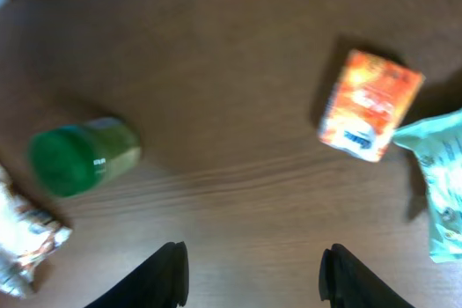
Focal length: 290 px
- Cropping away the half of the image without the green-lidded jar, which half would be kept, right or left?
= left
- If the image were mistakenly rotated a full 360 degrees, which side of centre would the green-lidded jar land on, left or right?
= left
